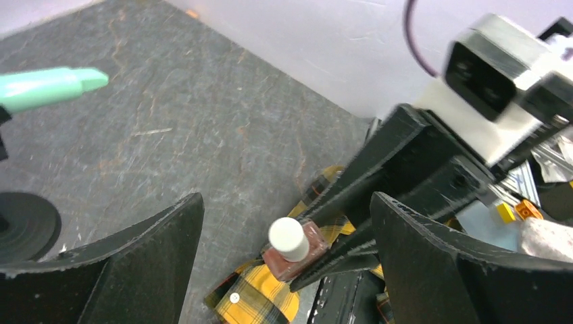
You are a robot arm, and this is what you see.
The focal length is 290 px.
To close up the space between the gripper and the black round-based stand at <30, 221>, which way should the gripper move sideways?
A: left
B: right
A
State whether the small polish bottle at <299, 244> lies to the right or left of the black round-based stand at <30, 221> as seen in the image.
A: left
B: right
B
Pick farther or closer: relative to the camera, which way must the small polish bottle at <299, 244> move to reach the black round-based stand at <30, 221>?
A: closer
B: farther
B
